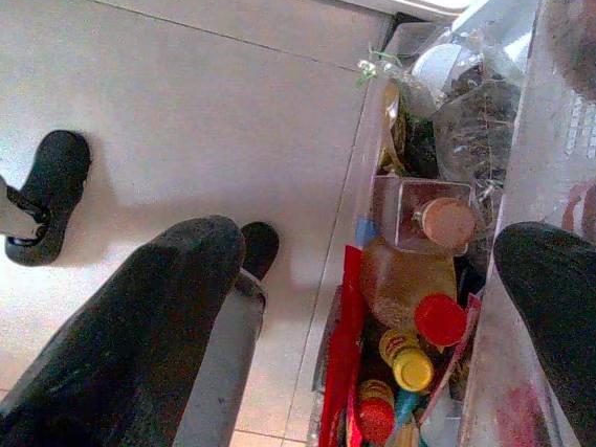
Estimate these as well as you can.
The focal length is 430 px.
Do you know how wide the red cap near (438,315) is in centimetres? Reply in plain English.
Roughly 4.0 centimetres.
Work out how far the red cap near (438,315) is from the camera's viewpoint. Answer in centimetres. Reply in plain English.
About 32.5 centimetres.
